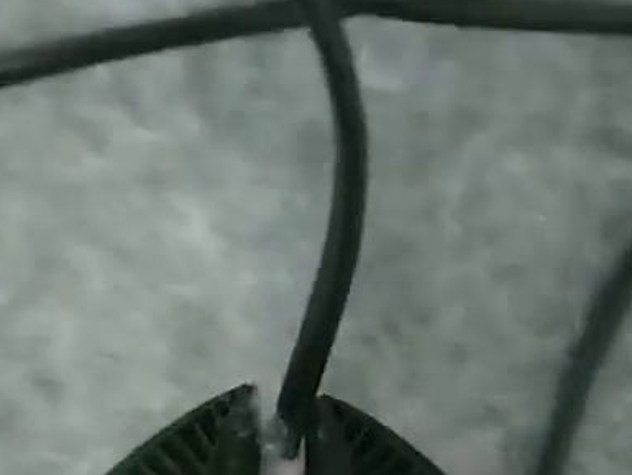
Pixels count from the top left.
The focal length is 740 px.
pixel x=371, y=125 to the grey worktop at x=127, y=260 straight line: 5.3 cm
pixel x=132, y=313 depth estimate: 14.5 cm
the grey worktop at x=127, y=260 depth value: 14.3 cm
camera range to pixel x=371, y=125: 13.8 cm
depth at pixel x=401, y=459: 10.8 cm
pixel x=243, y=253 to pixel x=401, y=459 dist: 5.3 cm
